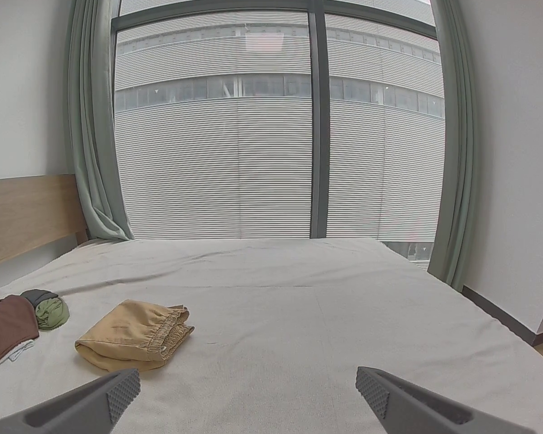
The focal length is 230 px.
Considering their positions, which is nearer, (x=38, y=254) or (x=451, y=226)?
(x=38, y=254)

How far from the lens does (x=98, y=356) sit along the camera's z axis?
1.192 feet

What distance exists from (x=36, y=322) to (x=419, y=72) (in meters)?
2.407

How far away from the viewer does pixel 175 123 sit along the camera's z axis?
4.598 ft

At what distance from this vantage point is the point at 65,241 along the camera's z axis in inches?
44.61

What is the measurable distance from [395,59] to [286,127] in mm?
939

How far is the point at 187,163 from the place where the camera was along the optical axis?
1436 millimetres

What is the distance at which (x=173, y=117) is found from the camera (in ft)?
4.580

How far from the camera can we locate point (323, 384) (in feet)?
1.201

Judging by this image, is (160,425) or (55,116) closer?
(160,425)

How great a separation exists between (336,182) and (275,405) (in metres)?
1.351

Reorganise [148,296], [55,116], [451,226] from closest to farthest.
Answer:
[148,296] < [55,116] < [451,226]

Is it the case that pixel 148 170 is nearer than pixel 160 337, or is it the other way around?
pixel 160 337

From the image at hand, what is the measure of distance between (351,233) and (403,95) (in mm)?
1024

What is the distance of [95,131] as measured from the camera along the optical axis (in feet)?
3.974

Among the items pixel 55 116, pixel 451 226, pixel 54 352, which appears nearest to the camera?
pixel 54 352

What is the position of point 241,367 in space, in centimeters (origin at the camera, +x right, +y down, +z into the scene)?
(-5.7, 30.0, 40.8)

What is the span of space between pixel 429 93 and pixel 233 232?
5.584 ft

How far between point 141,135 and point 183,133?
0.285 metres

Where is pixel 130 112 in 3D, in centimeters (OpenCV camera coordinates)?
(-90.7, -72.8, 135.1)

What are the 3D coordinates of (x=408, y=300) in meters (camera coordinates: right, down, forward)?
(0.462, 0.259, 0.690)

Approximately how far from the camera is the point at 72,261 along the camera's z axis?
0.932 metres

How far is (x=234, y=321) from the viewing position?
57.0 centimetres
